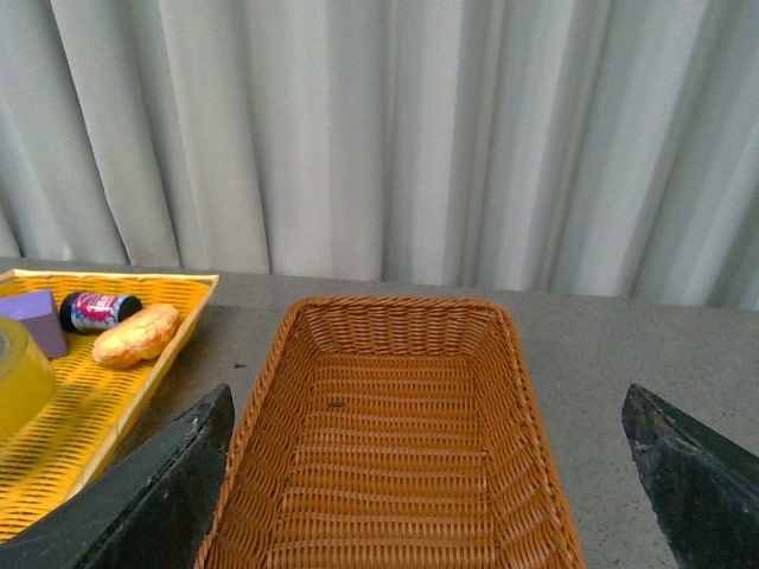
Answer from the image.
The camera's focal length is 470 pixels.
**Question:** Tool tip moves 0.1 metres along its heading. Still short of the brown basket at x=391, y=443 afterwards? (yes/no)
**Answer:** yes

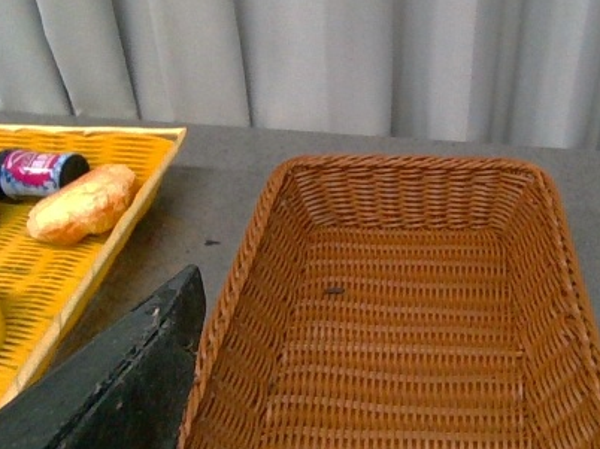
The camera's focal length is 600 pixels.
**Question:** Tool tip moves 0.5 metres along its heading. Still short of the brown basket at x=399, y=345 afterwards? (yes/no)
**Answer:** no

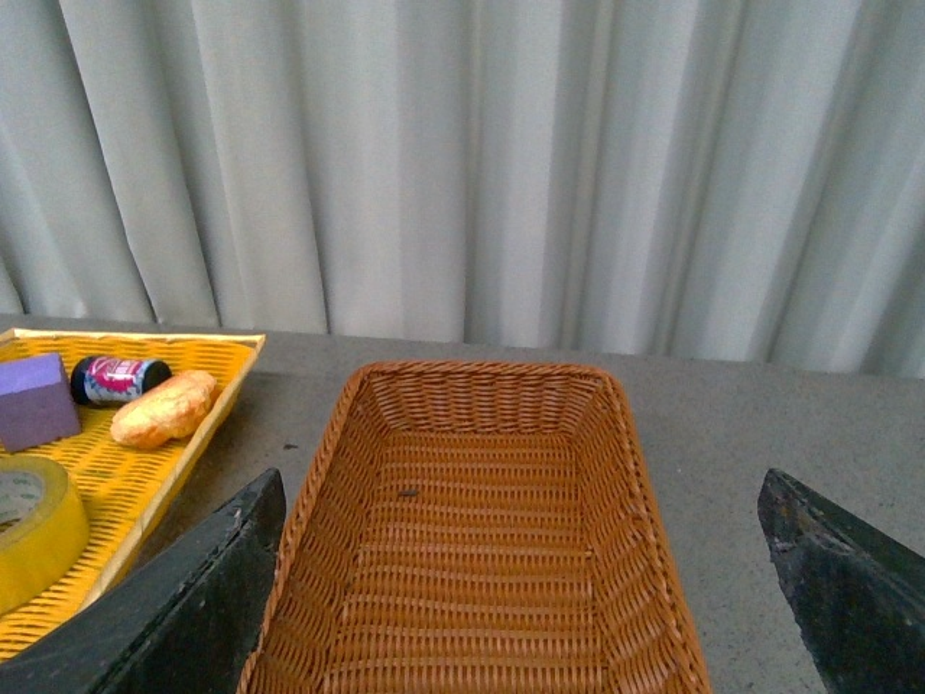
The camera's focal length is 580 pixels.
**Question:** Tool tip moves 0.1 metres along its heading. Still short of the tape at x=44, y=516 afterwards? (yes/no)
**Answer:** yes

